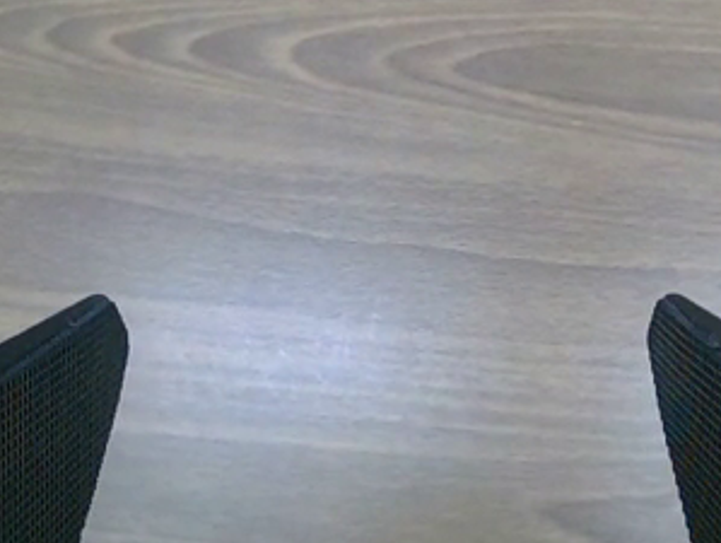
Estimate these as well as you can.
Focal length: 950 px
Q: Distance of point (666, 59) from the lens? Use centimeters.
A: In this image, the depth of point (666, 59) is roughly 31.9 centimeters.
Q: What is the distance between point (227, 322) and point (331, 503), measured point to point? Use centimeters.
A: The direct distance between point (227, 322) and point (331, 503) works out to 6.6 centimeters.
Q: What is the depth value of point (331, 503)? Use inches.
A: The distance from the camera to point (331, 503) is 11.7 inches.
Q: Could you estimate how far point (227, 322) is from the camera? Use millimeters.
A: The depth of point (227, 322) is 310 millimeters.
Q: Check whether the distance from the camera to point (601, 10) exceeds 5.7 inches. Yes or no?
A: Yes
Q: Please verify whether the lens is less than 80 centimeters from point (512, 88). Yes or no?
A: Yes
